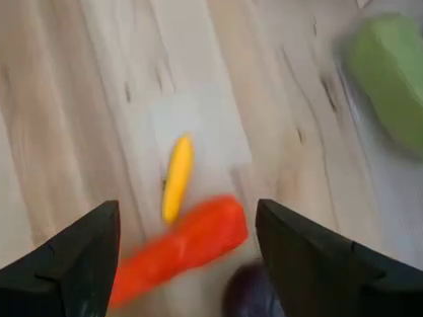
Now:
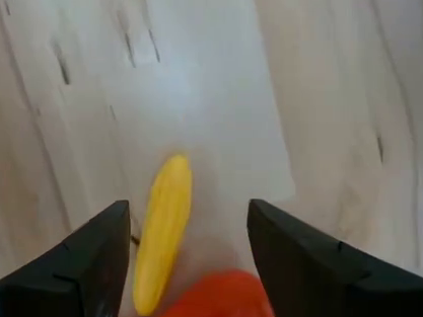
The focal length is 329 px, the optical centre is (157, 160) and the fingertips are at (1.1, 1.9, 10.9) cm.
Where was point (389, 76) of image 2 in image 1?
[300, 97]
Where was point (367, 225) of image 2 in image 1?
[297, 182]
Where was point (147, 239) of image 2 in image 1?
[170, 179]
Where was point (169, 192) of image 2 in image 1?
[181, 154]
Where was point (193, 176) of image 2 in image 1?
[193, 148]
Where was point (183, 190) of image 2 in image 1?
[188, 153]
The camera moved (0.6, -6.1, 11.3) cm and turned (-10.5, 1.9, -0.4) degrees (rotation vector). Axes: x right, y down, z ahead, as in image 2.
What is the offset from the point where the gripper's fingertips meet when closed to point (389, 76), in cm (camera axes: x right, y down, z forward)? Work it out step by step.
Same point in image 1: (300, 97)
Lens distortion: small
With the camera's turn undone = (300, 97) rotated by (10.5, -1.9, 0.4) degrees = (295, 34)
Shift in x = 295 − 389 = -94 px
Pixels from centre = 295 − 157 = 138 px
Depth = (focal length × move right − pixels from centre × move ahead) ÷ shift = (329 × 0.6 − 138 × 11.3) ÷ (-94) = (197.4 − 1559.4) ÷ (-94) = -1362 ÷ (-94) = 14.5 cm
Right of the camera ≈ 10.4 cm
Down from the camera ≈ -3.8 cm
Offset = (right, down, depth) − fingertips = (10.4, -3.8, 14.5) − (1.1, 1.9, 10.9) = (9.3, -5.7, 3.6) cm
Between the fingers? no
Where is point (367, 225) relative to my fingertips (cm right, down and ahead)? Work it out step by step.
Same point in image 1: (297, 182)
Lens distortion: small
With the camera's turn undone = (297, 182) rotated by (10.5, -1.9, 0.4) degrees = (285, 123)
Shift in y = 123 − 225 = -102 px
Pixels from centre = 123 − 160 = -37 px
Depth = (focal length × move down − pixels from centre × move ahead) ÷ shift = (329 × (-6.1) − (-37) × 11.3) ÷ (-102) = (-2006.9 − (-418.1)) ÷ (-102) = -1588.8 ÷ (-102) = 15.6 cm
Right of the camera = (x − centre x) × depth ÷ focal length = (367 − 157) × 15.6 ÷ 329 = 10.0 cm
Down from the camera = (y − centre y) × depth ÷ focal length = (225 − 160) × 15.6 ÷ 329 = 3.1 cm
Offset = (right, down, depth) − fingertips = (10.0, 3.1, 15.6) − (1.1, 1.9, 10.9) = (8.9, 1.2, 4.7) cm
Between the fingers? no
